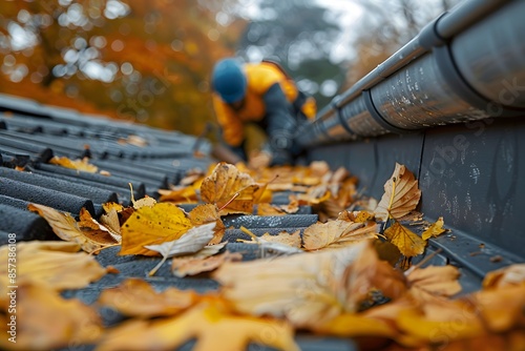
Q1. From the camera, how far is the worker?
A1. 13.4 ft.

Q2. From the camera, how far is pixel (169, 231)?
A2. 5.0 ft.

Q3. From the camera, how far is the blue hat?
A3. 12.6 ft.

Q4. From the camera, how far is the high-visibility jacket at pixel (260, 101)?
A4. 13.2 ft.

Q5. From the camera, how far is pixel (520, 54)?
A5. 4.2 ft.

